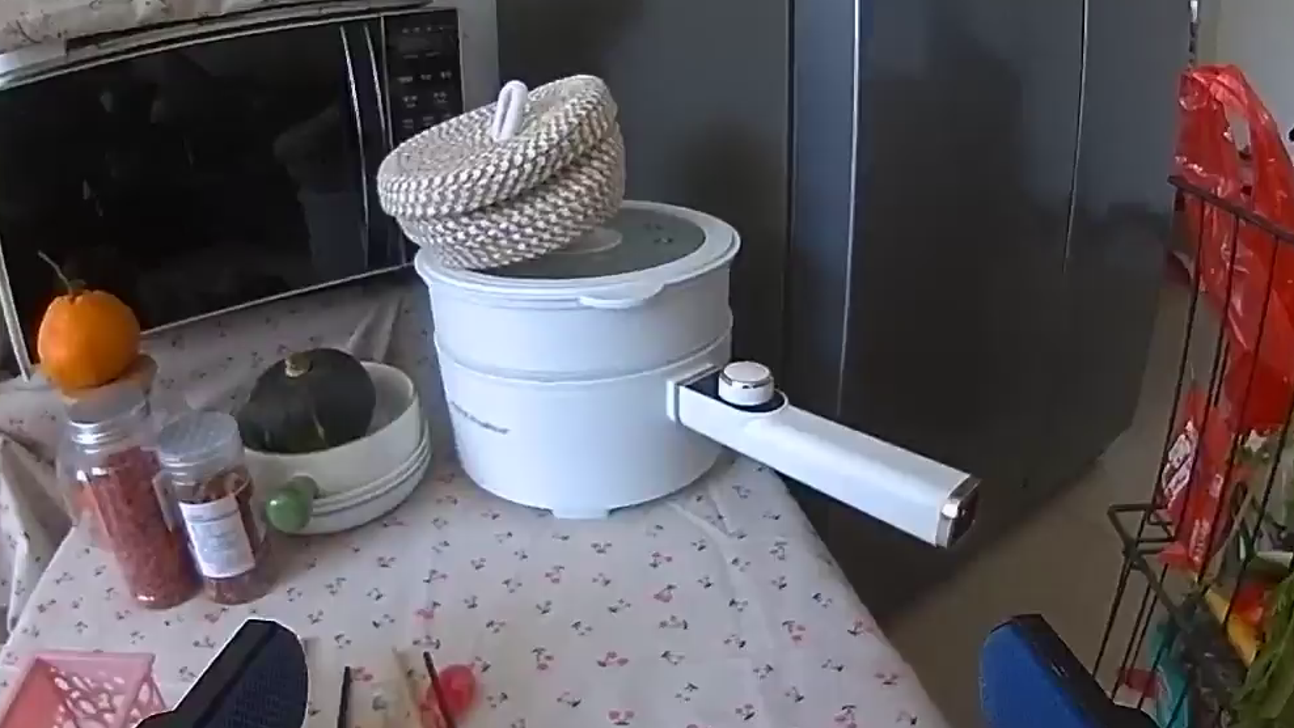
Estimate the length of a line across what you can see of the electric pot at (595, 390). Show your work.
Real size ≈ 20.0 cm
Edge pixels: (688, 483), (708, 216)
Size in the image = √((708 − 688)² + (483 − 216)²) = 268 px
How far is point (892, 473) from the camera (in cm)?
43.1
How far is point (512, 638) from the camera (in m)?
0.466
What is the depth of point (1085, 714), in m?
0.079
